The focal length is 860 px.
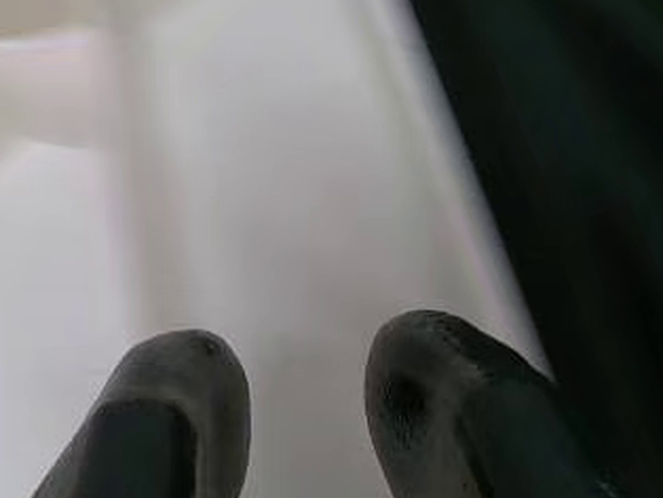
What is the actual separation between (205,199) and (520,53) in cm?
6.8

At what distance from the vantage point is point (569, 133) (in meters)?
0.16

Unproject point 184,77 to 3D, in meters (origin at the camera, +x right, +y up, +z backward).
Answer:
(-0.029, 0.034, -0.171)

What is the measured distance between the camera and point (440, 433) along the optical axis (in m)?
0.08

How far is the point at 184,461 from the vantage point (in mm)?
67

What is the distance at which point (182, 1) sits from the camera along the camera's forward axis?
0.591 ft

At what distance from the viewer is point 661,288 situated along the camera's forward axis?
14.9cm

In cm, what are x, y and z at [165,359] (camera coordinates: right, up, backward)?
(-1.7, -1.1, -8.7)

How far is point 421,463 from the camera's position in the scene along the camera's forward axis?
3.32 inches

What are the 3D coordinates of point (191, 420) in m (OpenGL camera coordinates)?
(-0.012, -0.015, -0.074)

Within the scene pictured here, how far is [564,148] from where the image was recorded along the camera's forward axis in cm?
16.1

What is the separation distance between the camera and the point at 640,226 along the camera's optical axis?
154 millimetres

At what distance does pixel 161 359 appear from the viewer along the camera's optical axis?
8.7 cm
